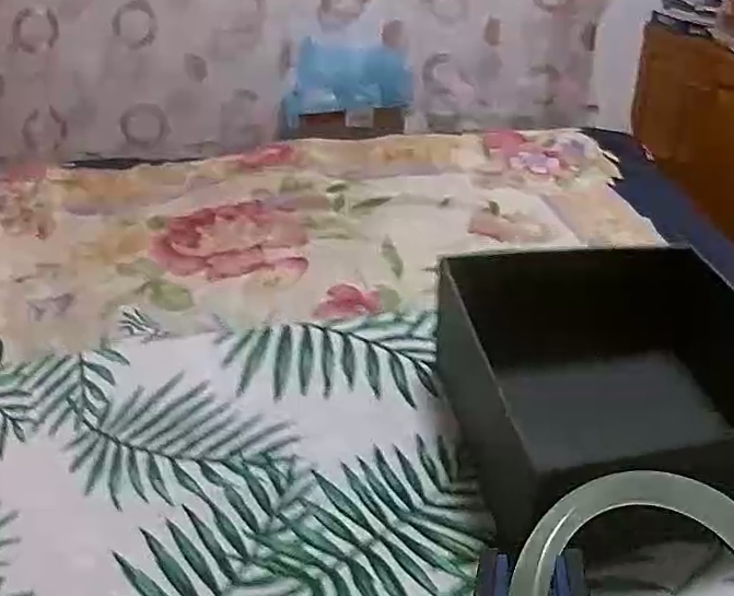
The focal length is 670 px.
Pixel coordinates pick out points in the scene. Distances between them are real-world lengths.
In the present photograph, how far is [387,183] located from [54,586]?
1097 millimetres

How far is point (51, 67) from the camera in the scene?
182.0cm

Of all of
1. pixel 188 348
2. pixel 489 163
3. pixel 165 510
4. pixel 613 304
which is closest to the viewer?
pixel 165 510

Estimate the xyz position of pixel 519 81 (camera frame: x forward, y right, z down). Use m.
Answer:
(2.068, 0.457, -0.710)

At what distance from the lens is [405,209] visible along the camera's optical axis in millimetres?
1167

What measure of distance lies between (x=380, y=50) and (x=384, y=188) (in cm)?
93.5

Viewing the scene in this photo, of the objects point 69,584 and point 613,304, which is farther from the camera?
point 613,304

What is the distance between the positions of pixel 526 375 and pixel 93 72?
1.954 metres

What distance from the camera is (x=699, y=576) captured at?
20.7 centimetres

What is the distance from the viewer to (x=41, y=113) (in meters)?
1.883

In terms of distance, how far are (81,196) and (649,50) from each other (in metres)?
1.803

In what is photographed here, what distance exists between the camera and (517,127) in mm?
2125

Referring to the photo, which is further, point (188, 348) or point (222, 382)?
point (188, 348)

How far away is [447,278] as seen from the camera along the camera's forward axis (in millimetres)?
276

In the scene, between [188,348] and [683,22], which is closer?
[188,348]

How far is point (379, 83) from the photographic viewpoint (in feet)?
6.451

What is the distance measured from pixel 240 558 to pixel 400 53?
1.980 m

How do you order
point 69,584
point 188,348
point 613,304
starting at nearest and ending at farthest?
point 69,584, point 613,304, point 188,348

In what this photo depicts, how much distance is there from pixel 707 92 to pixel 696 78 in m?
0.076

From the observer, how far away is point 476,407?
0.245 meters

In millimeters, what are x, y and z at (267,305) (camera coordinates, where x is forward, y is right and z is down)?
(910, -135, 8)

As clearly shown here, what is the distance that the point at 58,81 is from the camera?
6.062 feet

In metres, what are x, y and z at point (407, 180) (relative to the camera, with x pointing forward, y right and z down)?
(1.273, 0.071, -0.222)
